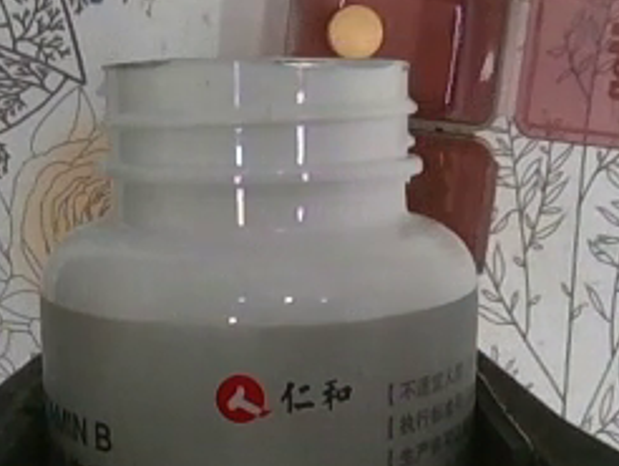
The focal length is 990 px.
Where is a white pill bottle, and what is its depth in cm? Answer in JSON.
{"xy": [260, 328], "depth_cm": 9.2}
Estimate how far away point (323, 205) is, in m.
0.099
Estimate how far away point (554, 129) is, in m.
0.169
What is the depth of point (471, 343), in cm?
10.9
